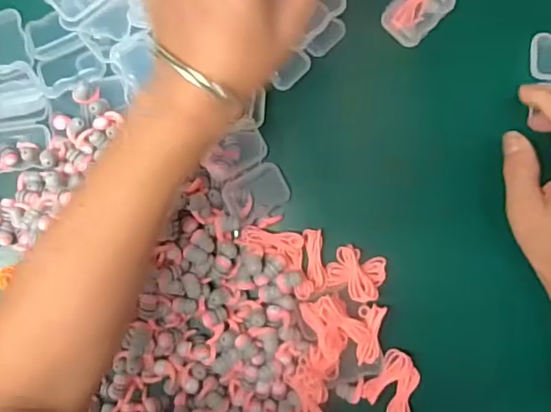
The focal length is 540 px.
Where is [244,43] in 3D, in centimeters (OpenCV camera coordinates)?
(-1.5, -8.0, 26.8)

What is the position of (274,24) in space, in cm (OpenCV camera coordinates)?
(-0.1, -9.1, 27.4)

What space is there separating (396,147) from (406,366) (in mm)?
260

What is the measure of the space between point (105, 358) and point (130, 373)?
138 mm

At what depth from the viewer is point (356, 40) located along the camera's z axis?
0.566 meters

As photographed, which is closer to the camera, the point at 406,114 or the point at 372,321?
the point at 372,321

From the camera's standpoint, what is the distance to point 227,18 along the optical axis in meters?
0.262

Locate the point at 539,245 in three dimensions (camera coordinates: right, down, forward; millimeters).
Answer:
(173, 26, 368)

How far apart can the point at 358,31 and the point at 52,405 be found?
44.5 centimetres

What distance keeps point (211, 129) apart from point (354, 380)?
25.3 cm

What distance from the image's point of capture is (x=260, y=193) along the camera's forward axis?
1.459 ft

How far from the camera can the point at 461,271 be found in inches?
23.11

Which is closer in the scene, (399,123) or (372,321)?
(372,321)

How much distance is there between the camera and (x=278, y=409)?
0.432 meters

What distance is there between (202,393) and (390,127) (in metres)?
0.347

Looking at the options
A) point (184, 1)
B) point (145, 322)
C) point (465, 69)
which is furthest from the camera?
point (465, 69)

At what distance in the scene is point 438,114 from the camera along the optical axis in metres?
0.579

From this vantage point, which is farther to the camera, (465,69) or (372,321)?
(465,69)

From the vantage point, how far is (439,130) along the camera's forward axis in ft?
1.914

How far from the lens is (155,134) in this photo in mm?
275

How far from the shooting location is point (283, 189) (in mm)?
450

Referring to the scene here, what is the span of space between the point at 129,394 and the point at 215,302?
0.105m

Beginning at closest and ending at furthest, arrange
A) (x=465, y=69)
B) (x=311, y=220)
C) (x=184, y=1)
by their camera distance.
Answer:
(x=184, y=1) < (x=465, y=69) < (x=311, y=220)
